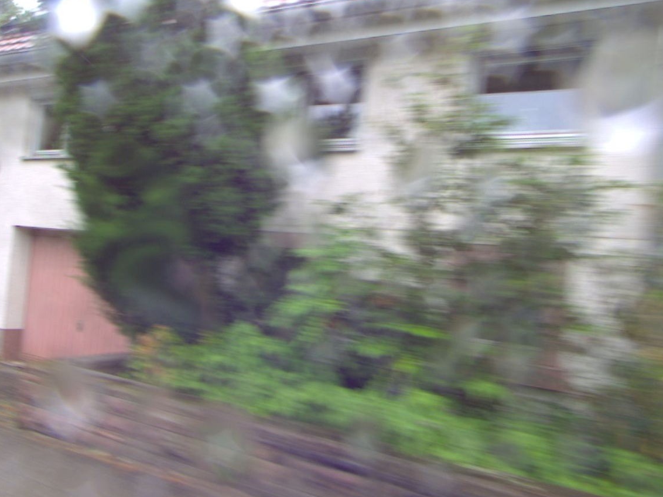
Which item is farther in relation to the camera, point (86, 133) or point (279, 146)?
point (279, 146)

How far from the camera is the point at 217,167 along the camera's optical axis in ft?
14.2

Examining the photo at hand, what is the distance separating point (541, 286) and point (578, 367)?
1.59m

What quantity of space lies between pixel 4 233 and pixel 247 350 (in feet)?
19.1

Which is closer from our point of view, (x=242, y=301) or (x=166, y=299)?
(x=166, y=299)

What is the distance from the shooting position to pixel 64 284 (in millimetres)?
7779

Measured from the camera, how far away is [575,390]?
15.8 feet

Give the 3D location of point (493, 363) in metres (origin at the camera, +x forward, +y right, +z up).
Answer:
(4.04, 1.08, -0.75)

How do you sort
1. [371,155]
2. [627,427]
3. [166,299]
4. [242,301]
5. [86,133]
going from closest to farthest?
[627,427]
[86,133]
[166,299]
[242,301]
[371,155]

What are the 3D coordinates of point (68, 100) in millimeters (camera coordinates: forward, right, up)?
(4524, -2138, 1160)

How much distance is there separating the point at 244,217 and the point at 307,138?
2.60 ft

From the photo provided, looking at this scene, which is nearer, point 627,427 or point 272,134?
point 627,427

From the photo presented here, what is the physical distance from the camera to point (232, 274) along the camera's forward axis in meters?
5.27

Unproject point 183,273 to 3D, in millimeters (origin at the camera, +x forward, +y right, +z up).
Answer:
(4622, -1218, -192)

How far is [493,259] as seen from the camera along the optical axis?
16.6 feet

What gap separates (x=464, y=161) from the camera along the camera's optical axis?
162 inches

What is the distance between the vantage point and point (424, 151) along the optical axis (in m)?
4.77

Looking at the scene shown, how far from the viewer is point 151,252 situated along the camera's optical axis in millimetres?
4351

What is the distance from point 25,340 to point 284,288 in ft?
13.0

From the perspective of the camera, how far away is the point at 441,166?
453 cm

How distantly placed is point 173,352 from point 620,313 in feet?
10.4

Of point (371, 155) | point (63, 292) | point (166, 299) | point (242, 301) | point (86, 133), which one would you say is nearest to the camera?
point (86, 133)

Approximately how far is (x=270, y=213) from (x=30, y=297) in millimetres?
5182
